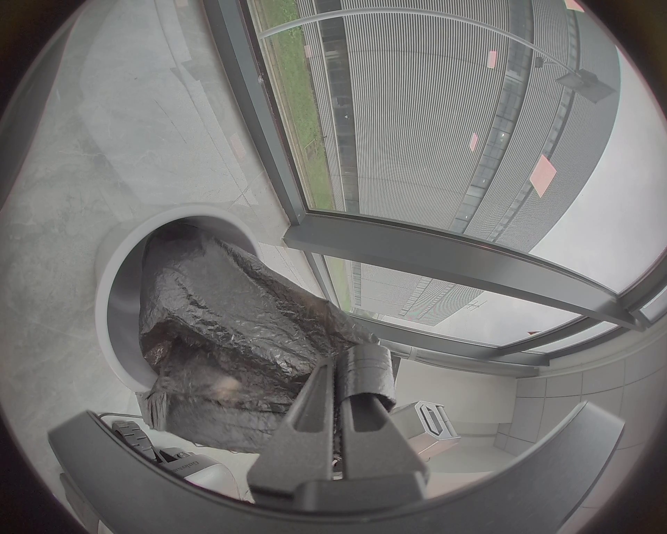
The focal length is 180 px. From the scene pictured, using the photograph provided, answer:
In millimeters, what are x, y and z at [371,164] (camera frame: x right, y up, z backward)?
(108, 295, -472)

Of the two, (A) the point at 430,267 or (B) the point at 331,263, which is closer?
(A) the point at 430,267

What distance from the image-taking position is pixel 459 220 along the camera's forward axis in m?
0.516

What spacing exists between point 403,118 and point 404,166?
13.4 centimetres

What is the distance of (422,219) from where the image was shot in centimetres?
57.6

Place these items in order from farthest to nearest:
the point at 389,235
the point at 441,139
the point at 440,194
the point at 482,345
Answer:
the point at 482,345 → the point at 389,235 → the point at 440,194 → the point at 441,139

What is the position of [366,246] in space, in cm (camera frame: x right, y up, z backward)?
(11.3, 7.2, -60.7)

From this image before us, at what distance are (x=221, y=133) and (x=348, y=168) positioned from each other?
0.361 meters

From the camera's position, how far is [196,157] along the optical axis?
28.7 cm

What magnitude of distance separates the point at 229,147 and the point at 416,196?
0.539 meters

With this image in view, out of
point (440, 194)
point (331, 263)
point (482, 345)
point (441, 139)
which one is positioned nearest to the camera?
point (441, 139)

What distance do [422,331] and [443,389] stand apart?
1.196 meters

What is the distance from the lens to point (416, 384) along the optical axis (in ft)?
6.529

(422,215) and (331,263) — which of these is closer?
(422,215)

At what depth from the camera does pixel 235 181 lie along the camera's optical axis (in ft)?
1.333

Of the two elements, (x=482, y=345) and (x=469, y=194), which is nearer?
(x=469, y=194)

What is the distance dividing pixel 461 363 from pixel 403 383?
30.48 inches

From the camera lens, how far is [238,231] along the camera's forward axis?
200 mm

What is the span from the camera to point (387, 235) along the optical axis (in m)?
0.616

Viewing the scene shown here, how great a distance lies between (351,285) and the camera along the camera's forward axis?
1.273 m

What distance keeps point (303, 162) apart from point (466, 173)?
1.590ft

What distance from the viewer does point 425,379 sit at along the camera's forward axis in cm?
199.7

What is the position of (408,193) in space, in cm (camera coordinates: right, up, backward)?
(23.0, 23.0, -51.1)
